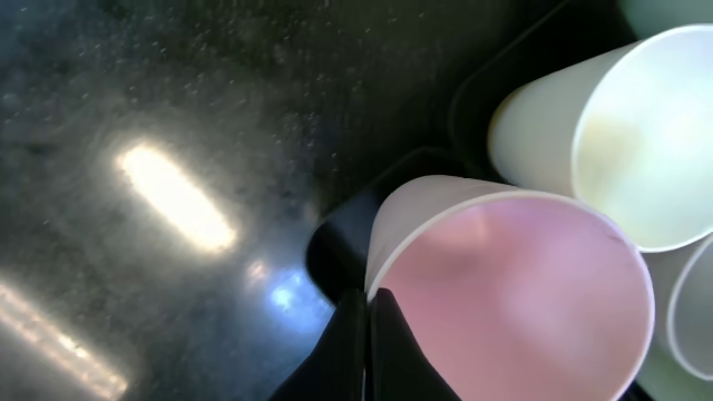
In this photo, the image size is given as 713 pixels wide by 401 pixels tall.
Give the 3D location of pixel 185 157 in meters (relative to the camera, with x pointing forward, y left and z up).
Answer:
(0.184, 0.084, 0.023)

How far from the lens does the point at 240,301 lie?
0.203 meters

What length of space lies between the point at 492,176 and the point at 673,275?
0.092 metres

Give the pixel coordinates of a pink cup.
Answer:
(515, 292)

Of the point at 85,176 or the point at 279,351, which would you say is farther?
the point at 279,351

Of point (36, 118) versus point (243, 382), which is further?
point (243, 382)

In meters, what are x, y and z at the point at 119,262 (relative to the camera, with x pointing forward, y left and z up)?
(0.189, 0.120, -0.032)

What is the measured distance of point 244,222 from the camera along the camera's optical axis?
19.5 cm

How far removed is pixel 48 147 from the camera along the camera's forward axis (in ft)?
0.573

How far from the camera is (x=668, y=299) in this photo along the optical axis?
14.3 centimetres

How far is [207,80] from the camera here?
7.05 inches

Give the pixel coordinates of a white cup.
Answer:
(594, 133)

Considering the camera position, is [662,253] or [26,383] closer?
[662,253]

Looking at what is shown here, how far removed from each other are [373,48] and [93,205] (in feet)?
0.543

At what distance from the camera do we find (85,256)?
186 mm

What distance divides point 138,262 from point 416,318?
14.6 cm

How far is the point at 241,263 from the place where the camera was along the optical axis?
0.199 metres

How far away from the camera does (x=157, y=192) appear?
0.186 metres

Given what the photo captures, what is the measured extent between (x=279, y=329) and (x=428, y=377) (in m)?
0.162
